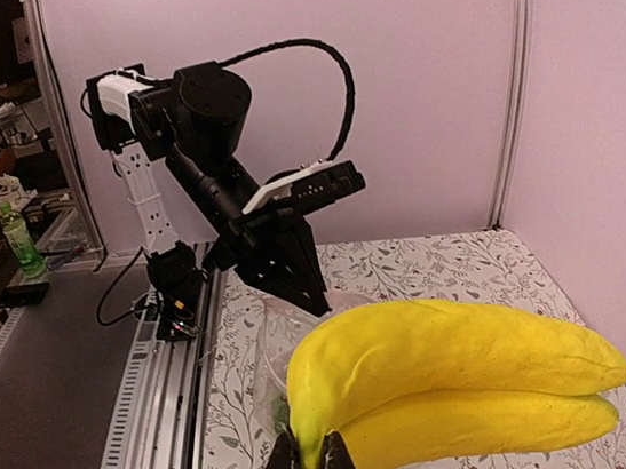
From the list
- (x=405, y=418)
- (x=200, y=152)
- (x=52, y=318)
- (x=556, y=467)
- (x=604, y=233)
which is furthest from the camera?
(x=52, y=318)

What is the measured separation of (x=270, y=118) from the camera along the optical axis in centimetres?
78.7

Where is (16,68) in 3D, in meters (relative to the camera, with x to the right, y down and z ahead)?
(-0.714, -0.412, 0.697)

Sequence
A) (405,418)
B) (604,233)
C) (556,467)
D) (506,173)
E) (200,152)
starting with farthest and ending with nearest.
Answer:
(506,173)
(604,233)
(556,467)
(200,152)
(405,418)

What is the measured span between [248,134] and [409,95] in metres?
0.352

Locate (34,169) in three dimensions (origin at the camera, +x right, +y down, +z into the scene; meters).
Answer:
(-1.038, -0.251, 1.192)

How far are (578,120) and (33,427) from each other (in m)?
1.125

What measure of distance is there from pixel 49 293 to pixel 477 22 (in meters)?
1.157

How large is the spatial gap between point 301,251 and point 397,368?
8.31 inches

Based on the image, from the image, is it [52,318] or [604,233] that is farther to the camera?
[52,318]

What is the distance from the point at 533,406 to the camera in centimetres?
13.6

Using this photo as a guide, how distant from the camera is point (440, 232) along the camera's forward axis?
98.3cm

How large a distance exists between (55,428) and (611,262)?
0.999 meters

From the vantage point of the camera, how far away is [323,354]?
0.111 m

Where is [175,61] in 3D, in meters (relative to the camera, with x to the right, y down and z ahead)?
(-0.272, -0.348, 0.696)

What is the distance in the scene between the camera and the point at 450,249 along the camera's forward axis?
2.826 feet

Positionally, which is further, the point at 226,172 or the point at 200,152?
the point at 226,172

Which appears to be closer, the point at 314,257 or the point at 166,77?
the point at 314,257

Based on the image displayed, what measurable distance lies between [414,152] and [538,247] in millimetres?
364

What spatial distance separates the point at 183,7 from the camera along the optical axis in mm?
642

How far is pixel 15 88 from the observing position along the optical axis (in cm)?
72.9

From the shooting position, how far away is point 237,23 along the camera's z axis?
26.50 inches

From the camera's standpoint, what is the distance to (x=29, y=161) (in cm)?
116.4
